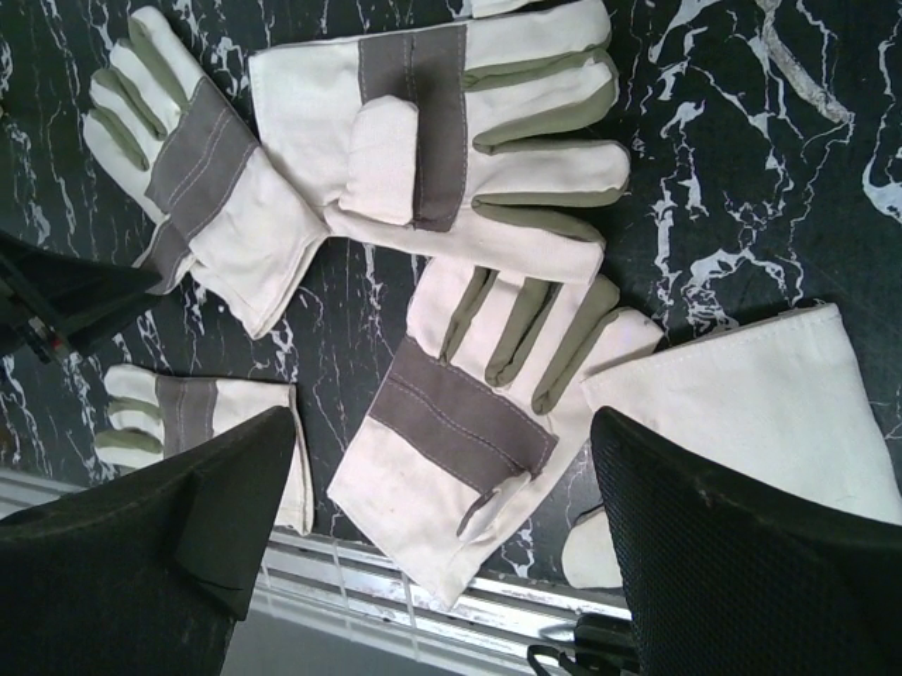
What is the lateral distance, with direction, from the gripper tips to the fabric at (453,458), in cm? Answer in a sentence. The sideways correction needed to align the end effector with the fabric at (453,458) is 0.3cm right.
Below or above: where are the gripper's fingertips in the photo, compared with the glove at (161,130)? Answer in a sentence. In the photo, the gripper's fingertips are below the glove at (161,130).
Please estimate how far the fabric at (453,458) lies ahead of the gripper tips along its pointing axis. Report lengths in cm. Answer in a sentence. Projected onto the approach axis, the distance from the fingertips to the fabric at (453,458) comes to 10.5cm.
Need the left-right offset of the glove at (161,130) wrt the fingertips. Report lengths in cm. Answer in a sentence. The side-to-side move that centers the gripper on the glove at (161,130) is 22.6cm left.
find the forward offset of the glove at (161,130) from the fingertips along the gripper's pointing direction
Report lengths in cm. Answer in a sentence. The approach depth from the fingertips to the glove at (161,130) is about 32.3cm.
